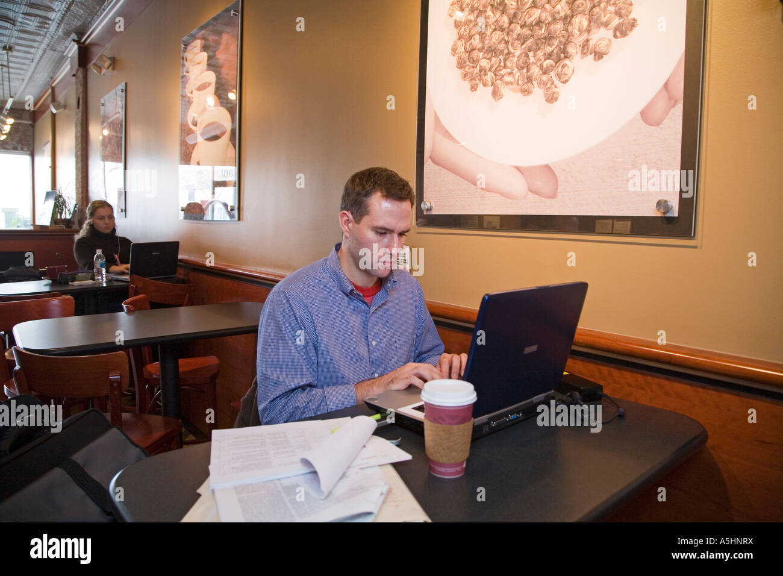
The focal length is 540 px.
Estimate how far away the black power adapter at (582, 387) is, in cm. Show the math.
Endpoints: (560, 381), (602, 398)
Actual size ≈ 13.0 cm
Size in pixels = √((602 - 560)² + (398 - 381)²) = 45 px
Distance from the camera = focal length · actual size / size in pixels = 540 · 13.0 / 45 = 156.0 cm
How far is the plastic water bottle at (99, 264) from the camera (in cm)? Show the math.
Endpoints: (99, 248), (99, 283)
Actual size ≈ 29.2 cm
Size in pixels = 283 - 248 = 35 px
Distance from the camera = focal length · actual size / size in pixels = 540 · 29.2 / 35 = 450.5 cm
